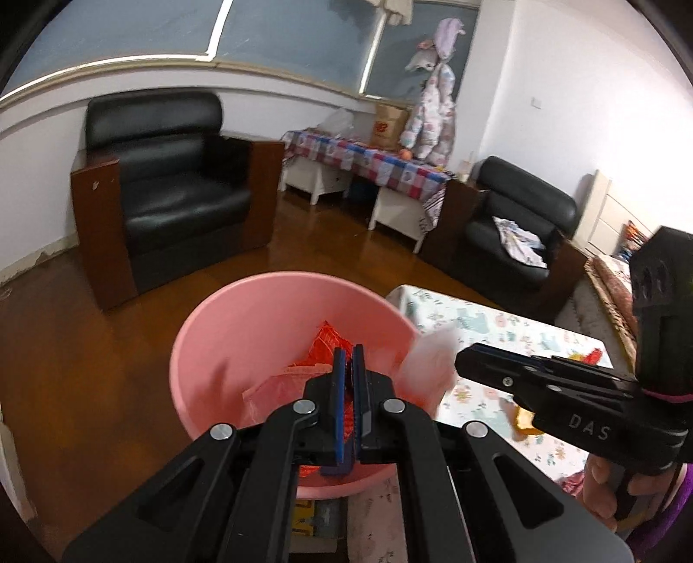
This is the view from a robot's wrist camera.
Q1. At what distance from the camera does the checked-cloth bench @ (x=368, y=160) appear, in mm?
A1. ~1571 mm.

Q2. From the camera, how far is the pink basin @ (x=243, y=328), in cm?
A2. ~27.0 cm.

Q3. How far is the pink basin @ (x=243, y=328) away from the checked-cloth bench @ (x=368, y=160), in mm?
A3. ~1572 mm.

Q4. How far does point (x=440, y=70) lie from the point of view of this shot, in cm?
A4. ~132.4 cm.

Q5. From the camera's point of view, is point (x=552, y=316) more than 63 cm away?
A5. Yep.

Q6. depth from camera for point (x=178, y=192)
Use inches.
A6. ~33.4 in.

